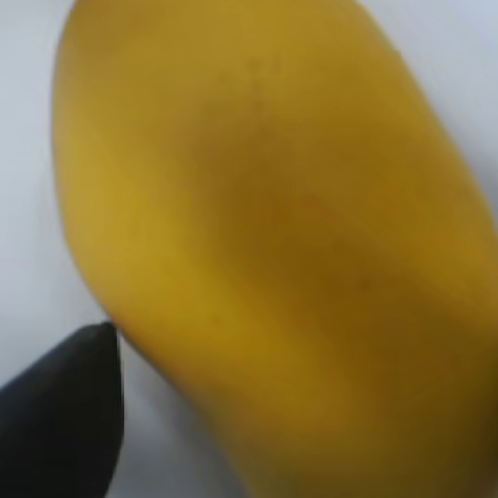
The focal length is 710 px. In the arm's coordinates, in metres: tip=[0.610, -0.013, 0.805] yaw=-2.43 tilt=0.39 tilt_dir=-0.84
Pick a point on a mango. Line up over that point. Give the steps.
Mango: at (282, 256)
Where the gripper would land: (322, 372)
Error right in the picture ~ -0.007 m
Error up in the picture ~ 0.021 m
Picture right, in the arm's axes = (cos(yaw), sin(yaw)) = (cos(-2.43), sin(-2.43)) = (-0.757, -0.653)
Picture up, in the arm's axes = (-sin(yaw), cos(yaw)) = (0.653, -0.757)
Move = error right * picture right + error up * picture up = -0.007 * (-0.757, -0.653) + 0.021 * (0.653, -0.757) = (0.019, -0.011) m
Target = tip + move = (0.610, -0.013) + (0.019, -0.011) = (0.629, -0.024) m
Distance to move = sqrt(0.019**2 + (-0.011)**2) = 0.022 m
Lined up before moving (within 0.02 m)? 0.022 >= 0.02, so no
